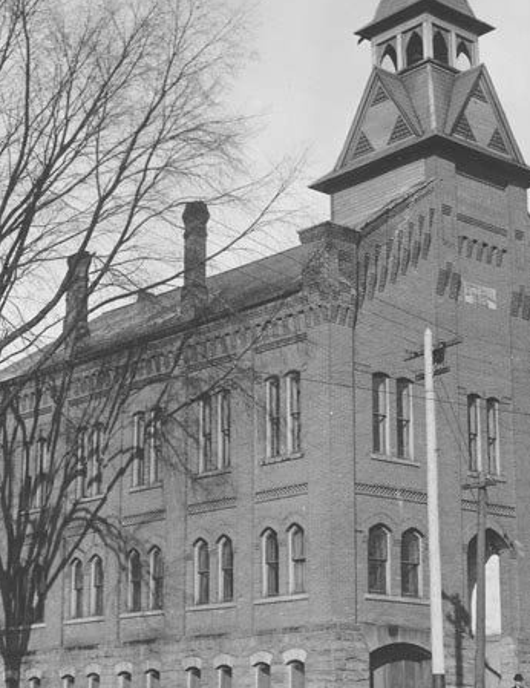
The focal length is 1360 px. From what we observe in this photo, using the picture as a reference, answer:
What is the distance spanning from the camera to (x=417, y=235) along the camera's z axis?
117ft

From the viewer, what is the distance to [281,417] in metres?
34.2

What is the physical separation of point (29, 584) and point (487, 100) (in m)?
20.2

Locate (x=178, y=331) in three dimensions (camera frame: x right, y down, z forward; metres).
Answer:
(-2.40, -0.34, 37.68)

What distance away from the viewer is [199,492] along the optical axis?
1434 inches

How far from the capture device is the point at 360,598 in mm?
32004

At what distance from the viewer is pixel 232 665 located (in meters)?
34.0

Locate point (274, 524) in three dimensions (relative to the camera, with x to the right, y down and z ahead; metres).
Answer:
(0.25, 4.46, 33.60)

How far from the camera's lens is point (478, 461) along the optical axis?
35.9m

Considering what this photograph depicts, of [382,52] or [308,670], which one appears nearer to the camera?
[308,670]

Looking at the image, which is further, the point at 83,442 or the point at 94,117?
the point at 83,442

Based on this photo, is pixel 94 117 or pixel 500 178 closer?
pixel 94 117

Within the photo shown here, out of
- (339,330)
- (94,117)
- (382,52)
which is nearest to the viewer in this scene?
(94,117)

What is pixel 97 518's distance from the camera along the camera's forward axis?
131ft

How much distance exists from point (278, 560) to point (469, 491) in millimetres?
5500

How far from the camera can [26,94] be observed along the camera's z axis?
26543mm

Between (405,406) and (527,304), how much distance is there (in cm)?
603

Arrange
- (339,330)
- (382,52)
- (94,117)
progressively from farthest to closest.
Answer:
1. (382,52)
2. (339,330)
3. (94,117)

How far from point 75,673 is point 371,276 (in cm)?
1485

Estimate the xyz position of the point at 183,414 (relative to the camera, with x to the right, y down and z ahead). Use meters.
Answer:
(-2.27, 1.95, 37.69)

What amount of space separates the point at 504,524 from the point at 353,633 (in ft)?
21.9

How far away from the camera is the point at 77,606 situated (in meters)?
40.6

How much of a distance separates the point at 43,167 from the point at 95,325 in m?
22.5
